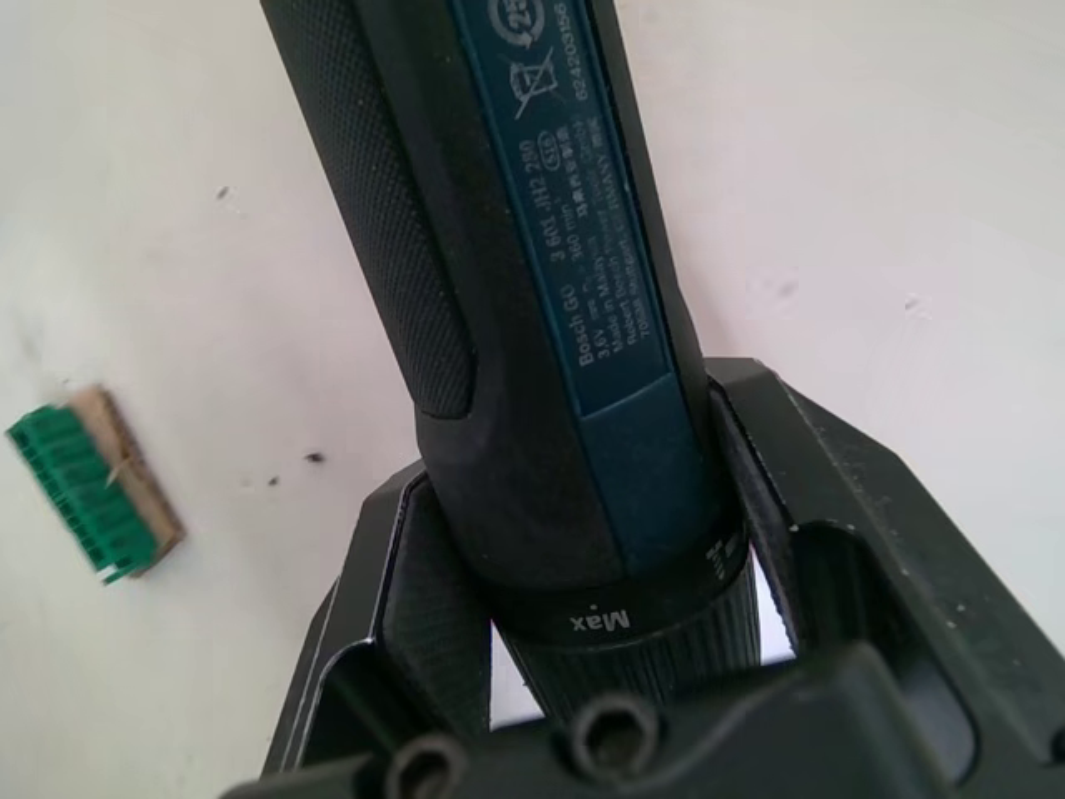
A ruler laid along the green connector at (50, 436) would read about two inches.
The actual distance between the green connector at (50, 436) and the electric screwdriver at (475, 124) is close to seven inches.
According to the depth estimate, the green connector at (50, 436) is seven inches from the camera.
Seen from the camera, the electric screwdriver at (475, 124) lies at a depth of two inches.
